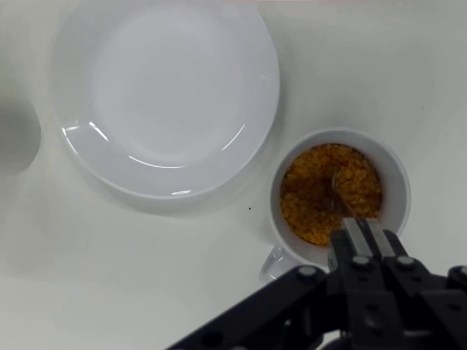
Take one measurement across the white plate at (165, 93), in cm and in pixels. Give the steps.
True size ≈ 18.9 cm
Opposite edges: (52, 106), (279, 106)
Size in the image = 279 - 52 = 227 px
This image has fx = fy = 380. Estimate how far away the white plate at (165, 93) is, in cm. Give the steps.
Distance = focal length · true size / size in the image = 380 · 18.9 / 227 = 31.6 cm
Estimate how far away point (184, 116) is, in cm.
32.3
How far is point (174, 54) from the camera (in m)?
0.320
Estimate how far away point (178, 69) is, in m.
0.321
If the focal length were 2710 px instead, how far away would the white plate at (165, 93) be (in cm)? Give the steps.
Distance = focal length · true size / size in the image = 2710 · 18.9 / 227 = 225.6 cm
